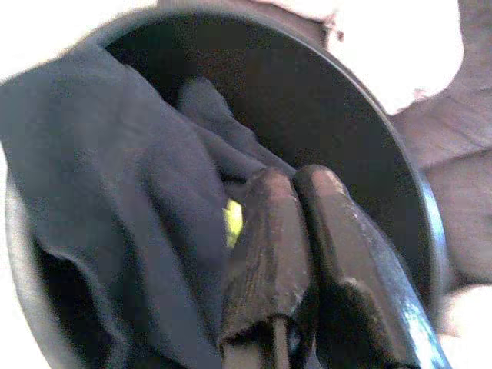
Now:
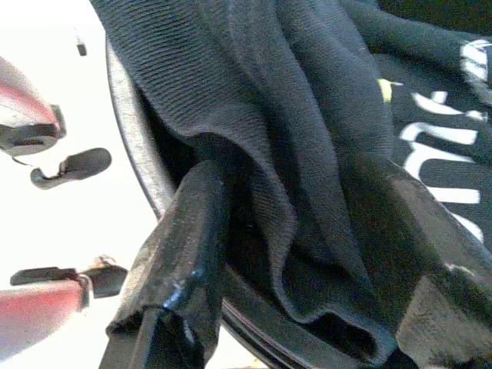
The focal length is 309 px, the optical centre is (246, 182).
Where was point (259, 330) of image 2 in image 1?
out of view
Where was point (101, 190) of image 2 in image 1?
out of view
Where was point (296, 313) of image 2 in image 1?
out of view
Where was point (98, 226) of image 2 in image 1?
out of view
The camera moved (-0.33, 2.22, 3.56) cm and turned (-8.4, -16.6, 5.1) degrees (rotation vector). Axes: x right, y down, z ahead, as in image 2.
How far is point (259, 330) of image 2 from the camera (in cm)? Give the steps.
Match in image 1: out of view, so can't triangulate
Depth by eye ≈ 9.6 cm
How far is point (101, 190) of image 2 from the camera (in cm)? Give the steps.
Match in image 1: out of view, so can't triangulate
Depth by eye ≈ 69.9 cm
